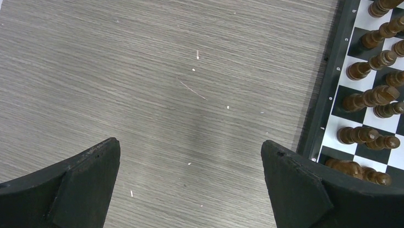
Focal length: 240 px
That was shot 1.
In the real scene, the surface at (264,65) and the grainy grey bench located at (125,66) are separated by 15.2 cm, point to point.
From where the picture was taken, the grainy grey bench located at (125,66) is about 26.3 cm away.
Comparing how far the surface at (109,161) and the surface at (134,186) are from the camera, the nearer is the surface at (109,161).
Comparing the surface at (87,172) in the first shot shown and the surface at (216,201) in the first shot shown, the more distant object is the surface at (216,201) in the first shot shown.
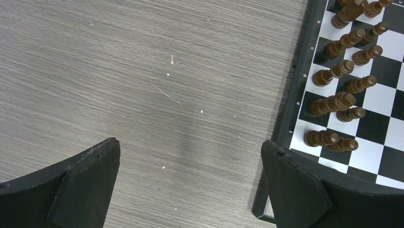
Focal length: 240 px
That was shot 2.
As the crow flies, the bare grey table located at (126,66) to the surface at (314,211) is 23.3 cm.
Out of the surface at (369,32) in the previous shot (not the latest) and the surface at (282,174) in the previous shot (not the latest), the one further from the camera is the surface at (369,32) in the previous shot (not the latest).
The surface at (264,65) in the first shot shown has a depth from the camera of 26.0 cm.
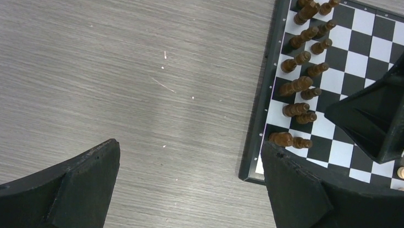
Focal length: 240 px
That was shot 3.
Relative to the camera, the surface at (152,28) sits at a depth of 31.2 cm.
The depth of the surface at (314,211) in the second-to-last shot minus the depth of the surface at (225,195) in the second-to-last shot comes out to -16.8 cm.
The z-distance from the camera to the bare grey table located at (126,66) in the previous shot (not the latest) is 26.1 cm.
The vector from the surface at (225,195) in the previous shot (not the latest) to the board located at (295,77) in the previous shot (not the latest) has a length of 14.5 cm.
